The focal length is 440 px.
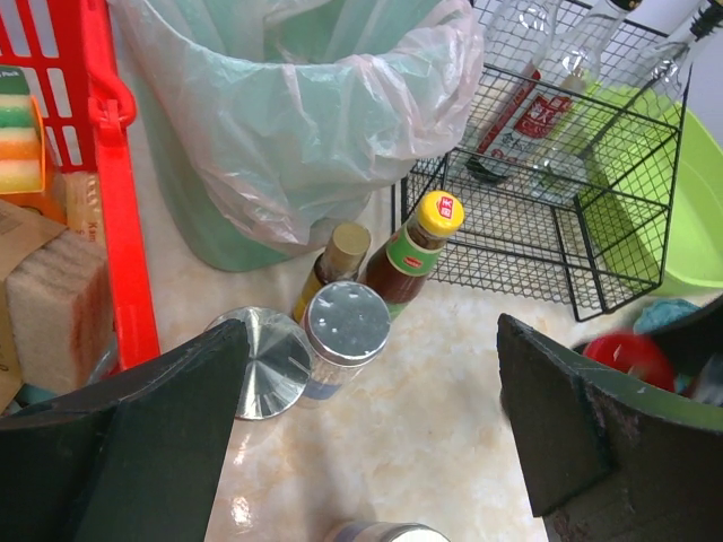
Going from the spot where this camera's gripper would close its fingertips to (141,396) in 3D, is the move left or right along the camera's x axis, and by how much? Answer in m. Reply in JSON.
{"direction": "left", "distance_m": 0.043}

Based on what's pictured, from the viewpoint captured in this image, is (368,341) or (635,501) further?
(368,341)

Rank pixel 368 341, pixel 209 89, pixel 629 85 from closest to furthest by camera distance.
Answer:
pixel 209 89, pixel 368 341, pixel 629 85

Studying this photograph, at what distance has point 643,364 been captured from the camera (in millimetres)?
288

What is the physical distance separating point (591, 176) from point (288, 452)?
0.477 m

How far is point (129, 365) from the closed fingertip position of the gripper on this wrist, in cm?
9.2

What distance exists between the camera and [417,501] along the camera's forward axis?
393 millimetres

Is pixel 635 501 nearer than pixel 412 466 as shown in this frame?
Yes

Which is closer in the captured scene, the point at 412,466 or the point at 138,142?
the point at 412,466

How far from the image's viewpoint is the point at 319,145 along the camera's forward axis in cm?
25.3

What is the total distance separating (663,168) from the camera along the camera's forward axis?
534 millimetres

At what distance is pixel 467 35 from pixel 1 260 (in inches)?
11.92

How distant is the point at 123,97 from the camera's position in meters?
0.208

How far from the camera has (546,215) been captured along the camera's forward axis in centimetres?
61.6

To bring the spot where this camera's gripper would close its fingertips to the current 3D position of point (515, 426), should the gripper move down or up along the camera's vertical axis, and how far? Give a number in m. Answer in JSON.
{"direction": "down", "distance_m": 0.026}

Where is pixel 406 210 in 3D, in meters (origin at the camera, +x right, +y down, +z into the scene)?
(0.045, -0.070, 0.508)

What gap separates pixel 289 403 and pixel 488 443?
266 mm

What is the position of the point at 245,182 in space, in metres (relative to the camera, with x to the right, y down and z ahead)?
(-0.077, -0.056, 0.277)

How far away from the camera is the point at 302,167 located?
266 millimetres

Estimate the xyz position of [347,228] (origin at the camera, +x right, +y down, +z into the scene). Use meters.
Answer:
(-0.015, -0.032, 0.324)

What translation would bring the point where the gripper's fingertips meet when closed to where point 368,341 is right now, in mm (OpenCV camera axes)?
(0, 27, 140)

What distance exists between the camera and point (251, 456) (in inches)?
14.62

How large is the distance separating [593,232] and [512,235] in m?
0.117

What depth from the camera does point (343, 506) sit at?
1.227 ft

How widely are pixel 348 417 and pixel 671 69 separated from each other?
0.450 m

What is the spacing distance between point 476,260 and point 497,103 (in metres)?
0.183

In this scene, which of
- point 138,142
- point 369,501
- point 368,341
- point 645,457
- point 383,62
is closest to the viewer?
point 645,457
